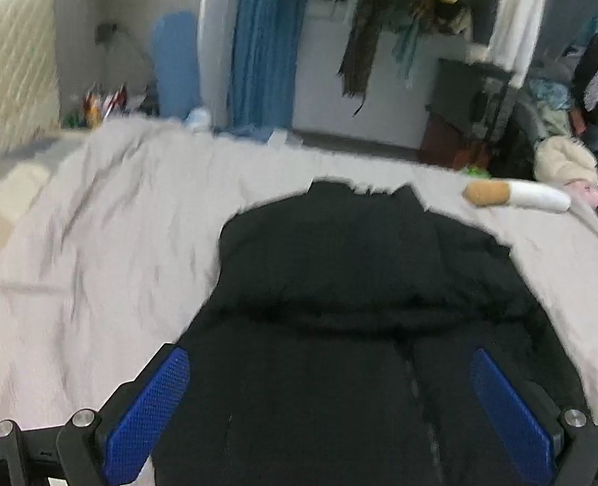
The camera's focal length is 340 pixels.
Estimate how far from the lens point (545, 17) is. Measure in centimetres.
91.7
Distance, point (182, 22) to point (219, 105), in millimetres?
822
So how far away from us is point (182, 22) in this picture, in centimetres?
86.5
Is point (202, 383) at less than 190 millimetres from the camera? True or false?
false
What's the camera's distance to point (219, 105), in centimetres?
168.4
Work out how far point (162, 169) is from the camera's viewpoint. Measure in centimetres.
69.6
